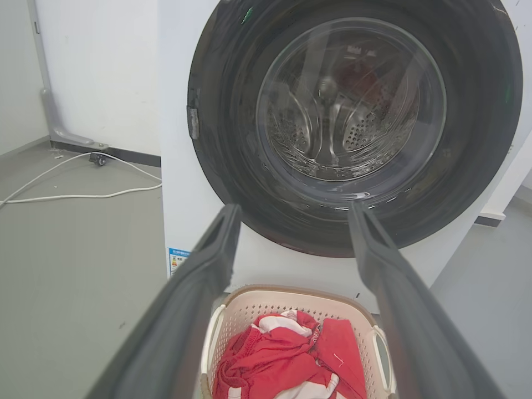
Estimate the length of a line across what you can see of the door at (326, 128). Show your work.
Actual size ≈ 48.7 cm
Edges: (189, 128), (515, 128)
Apparent size = 515 − 189 = 326 px
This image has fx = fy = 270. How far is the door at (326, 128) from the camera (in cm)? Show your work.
Depth = focal length × actual size / apparent size = 270 × 48.7 / 326 = 40.3 cm
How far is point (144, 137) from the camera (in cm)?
107.3
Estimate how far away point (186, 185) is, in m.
0.501
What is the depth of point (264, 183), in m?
0.479
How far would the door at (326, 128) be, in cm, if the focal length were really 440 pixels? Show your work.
Depth = focal length × actual size / apparent size = 440 × 48.7 / 326 = 65.7 cm
